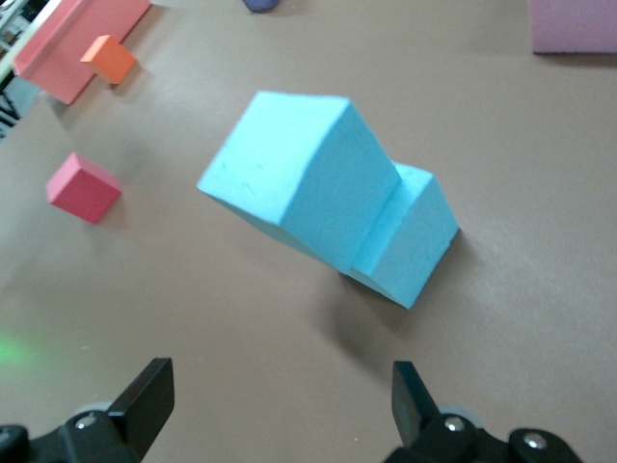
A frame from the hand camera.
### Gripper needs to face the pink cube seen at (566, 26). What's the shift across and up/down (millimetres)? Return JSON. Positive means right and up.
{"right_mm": 170, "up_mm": 179}

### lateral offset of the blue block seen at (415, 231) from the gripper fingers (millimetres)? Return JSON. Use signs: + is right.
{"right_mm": 67}

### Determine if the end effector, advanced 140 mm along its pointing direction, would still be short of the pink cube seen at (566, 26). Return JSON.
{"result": false}

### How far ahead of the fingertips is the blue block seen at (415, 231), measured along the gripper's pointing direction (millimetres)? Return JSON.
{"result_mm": 41}

